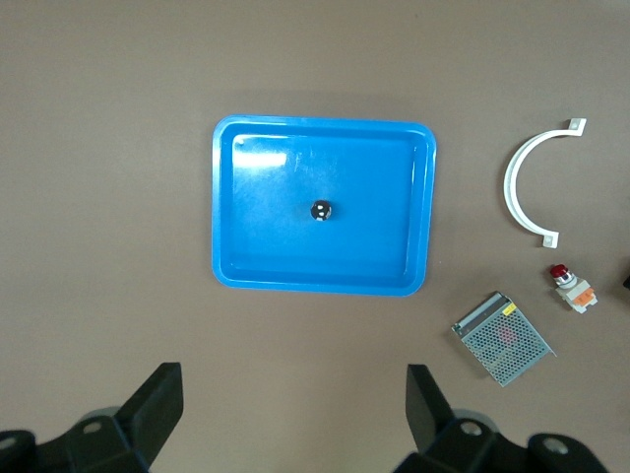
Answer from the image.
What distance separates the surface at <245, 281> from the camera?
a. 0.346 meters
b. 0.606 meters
b. 0.606 meters
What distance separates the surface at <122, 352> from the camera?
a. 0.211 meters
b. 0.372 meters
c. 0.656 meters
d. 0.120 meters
c. 0.656 meters
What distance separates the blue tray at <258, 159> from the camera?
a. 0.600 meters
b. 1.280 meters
a. 0.600 meters
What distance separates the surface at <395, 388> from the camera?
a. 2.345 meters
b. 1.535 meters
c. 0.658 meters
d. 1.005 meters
c. 0.658 meters
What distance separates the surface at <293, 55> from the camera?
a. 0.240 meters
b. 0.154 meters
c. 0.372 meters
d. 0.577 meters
d. 0.577 meters
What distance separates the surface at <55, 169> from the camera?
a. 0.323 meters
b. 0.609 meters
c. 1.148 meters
b. 0.609 meters
